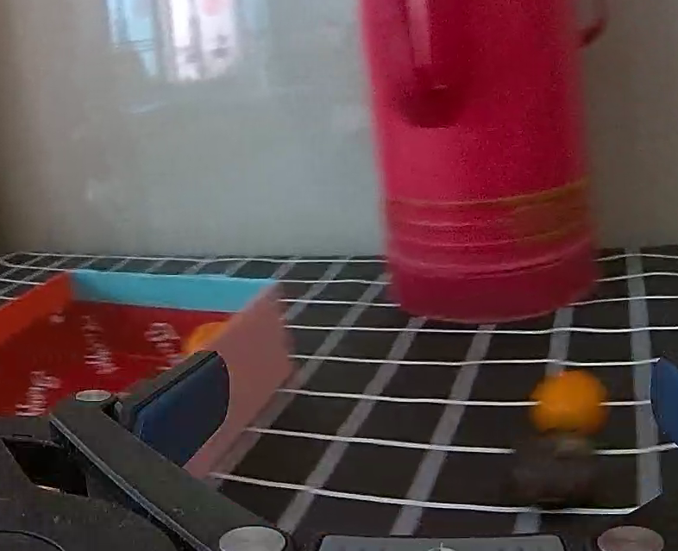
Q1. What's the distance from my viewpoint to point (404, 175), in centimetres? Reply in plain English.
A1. The z-distance from the camera to point (404, 175) is 40.5cm.

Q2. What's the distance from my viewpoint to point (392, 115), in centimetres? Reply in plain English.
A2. The z-distance from the camera to point (392, 115) is 39.3cm.

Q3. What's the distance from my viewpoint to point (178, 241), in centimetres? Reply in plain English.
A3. The z-distance from the camera to point (178, 241) is 67.2cm.

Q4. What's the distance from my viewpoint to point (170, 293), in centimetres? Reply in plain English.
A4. The z-distance from the camera to point (170, 293) is 39.3cm.

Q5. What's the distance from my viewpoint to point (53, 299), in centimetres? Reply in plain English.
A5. The z-distance from the camera to point (53, 299) is 40.6cm.

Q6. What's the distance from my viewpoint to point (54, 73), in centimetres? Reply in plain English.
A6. The z-distance from the camera to point (54, 73) is 67.3cm.

